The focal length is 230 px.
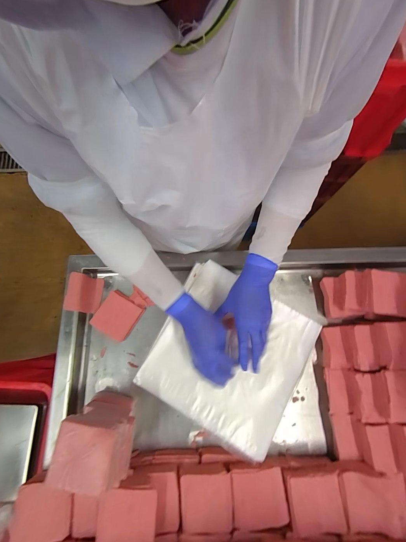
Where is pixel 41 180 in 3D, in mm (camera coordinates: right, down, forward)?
(-196, -109, 273)

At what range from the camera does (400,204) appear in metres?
1.644

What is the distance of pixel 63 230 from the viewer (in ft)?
5.566

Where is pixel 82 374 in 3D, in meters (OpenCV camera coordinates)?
(-0.270, 0.233, 0.509)

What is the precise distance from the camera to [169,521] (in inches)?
16.27

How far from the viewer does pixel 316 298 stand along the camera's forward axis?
0.580 metres

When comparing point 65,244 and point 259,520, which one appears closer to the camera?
point 259,520

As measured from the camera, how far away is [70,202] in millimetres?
291

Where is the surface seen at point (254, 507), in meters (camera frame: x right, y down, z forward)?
(0.093, 0.428, 0.421)

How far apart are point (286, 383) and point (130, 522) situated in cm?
35.4

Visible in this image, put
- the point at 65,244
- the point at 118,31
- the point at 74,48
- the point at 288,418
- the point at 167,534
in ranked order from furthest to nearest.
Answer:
the point at 65,244, the point at 288,418, the point at 167,534, the point at 74,48, the point at 118,31

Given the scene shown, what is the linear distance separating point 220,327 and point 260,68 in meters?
0.352

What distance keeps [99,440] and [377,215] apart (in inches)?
81.73

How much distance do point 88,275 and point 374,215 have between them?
1.971 meters

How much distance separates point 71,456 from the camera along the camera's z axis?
34.1cm

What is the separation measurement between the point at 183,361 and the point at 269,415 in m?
0.197

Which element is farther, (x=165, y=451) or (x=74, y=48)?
(x=165, y=451)

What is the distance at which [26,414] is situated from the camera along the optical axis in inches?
24.97

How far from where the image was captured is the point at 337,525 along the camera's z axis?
1.394 ft

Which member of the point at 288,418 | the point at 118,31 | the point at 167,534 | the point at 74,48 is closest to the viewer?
the point at 118,31

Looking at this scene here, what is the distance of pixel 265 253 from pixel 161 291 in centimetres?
19.5

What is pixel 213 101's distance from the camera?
0.191 meters

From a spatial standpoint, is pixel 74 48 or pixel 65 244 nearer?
pixel 74 48
